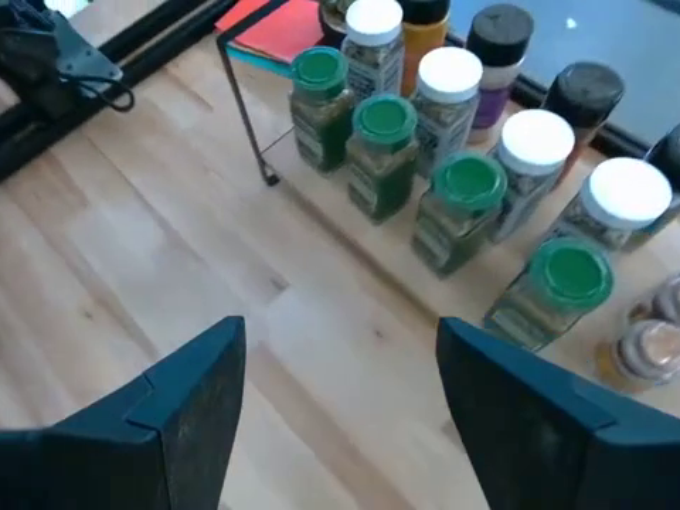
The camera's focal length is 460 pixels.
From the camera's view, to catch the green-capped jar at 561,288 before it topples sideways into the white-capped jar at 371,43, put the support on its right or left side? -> left
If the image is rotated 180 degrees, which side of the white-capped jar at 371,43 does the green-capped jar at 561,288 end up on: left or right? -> left
